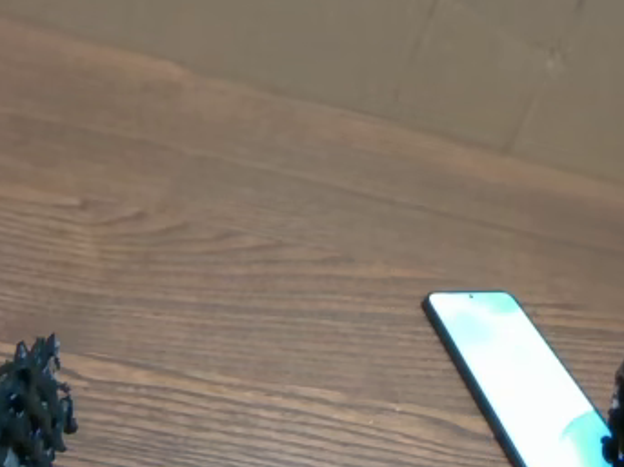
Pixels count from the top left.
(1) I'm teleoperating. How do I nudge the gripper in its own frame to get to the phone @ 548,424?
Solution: Right: 11.8cm, down: 20.1cm, forward: 16.9cm.
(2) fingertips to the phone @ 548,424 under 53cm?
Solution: Yes.
